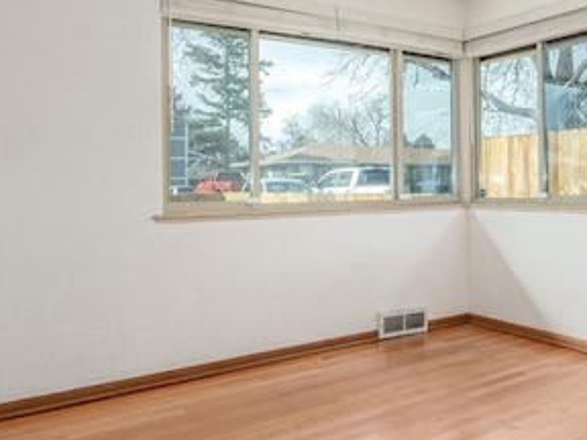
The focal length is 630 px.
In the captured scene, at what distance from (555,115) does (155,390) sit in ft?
9.84

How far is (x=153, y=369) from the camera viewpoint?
3696mm

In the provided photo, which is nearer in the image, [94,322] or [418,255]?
[94,322]

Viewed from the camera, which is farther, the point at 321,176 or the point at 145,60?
the point at 321,176

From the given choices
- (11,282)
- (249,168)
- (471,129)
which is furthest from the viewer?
(471,129)

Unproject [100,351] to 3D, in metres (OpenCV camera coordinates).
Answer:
(-0.95, 0.66, 3.57)

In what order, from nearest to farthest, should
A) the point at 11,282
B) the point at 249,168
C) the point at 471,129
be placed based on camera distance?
the point at 11,282
the point at 249,168
the point at 471,129

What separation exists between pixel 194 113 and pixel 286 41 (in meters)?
0.80

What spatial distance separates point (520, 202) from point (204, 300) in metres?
2.23

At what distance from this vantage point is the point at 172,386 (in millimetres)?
3686

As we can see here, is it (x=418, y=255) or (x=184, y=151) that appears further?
(x=418, y=255)

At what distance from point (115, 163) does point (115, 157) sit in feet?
0.11

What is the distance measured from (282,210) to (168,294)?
83 cm

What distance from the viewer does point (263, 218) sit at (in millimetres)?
3981

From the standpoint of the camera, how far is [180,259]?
12.3 feet

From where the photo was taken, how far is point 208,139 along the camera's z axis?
386 cm

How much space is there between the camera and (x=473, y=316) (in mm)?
4742

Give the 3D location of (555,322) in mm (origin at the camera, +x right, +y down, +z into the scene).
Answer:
(1744, 692, 3996)

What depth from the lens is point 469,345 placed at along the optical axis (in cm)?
412

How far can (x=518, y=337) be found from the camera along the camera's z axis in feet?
14.0

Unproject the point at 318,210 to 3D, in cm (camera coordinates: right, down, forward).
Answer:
(19, -7, 417)

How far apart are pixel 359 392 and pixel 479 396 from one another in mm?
624

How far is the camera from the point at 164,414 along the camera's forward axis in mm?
3242
